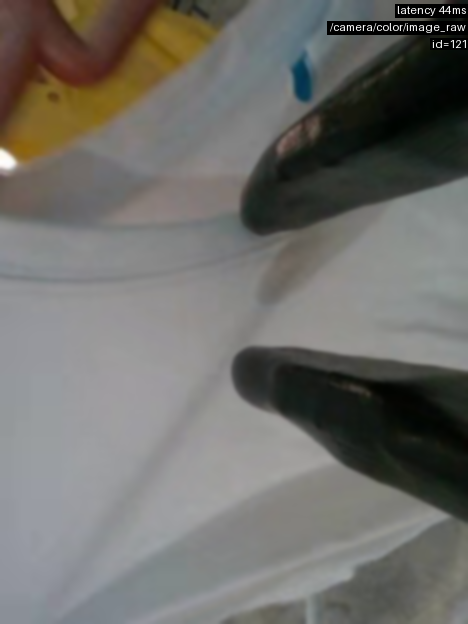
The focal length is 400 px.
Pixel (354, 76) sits 61mm from the camera.
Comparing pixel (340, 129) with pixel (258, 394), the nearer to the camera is pixel (340, 129).
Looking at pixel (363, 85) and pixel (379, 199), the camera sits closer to pixel (363, 85).
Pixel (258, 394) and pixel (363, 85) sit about 59mm from each other.
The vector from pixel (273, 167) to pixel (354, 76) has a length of 21mm.
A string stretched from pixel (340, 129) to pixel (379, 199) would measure 23mm.
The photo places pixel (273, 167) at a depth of 77mm.
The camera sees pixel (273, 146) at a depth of 77mm.
